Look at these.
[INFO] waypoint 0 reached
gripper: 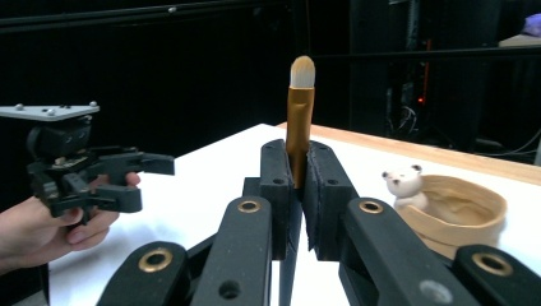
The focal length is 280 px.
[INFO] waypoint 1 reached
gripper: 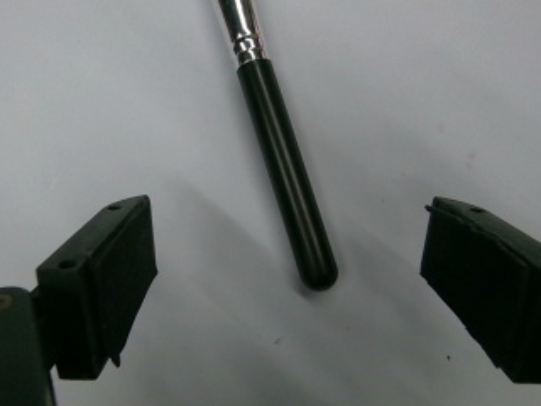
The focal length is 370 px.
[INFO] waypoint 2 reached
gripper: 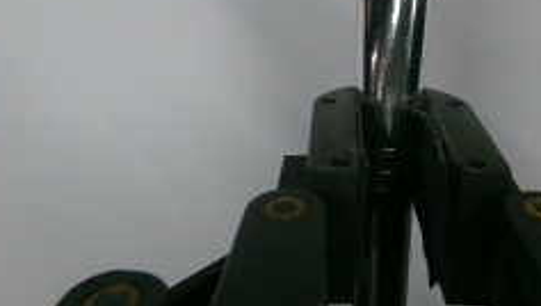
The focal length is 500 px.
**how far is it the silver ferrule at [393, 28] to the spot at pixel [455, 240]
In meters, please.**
As the crow flies, the silver ferrule at [393, 28] to the spot at pixel [455, 240] is 0.04 m.

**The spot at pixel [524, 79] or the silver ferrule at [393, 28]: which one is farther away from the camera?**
When the spot at pixel [524, 79] and the silver ferrule at [393, 28] are compared by camera distance, the farther is the spot at pixel [524, 79].

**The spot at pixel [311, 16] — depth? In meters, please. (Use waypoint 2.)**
Seen from the camera, the spot at pixel [311, 16] lies at a depth of 0.15 m.

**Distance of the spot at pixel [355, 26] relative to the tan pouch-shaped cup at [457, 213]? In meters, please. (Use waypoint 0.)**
As the crow flies, the tan pouch-shaped cup at [457, 213] to the spot at pixel [355, 26] is 1.35 m.

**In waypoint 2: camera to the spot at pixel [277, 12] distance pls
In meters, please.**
In camera coordinates, the spot at pixel [277, 12] has a depth of 0.15 m.

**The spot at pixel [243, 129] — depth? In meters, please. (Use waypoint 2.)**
The range from the camera to the spot at pixel [243, 129] is 0.15 m.

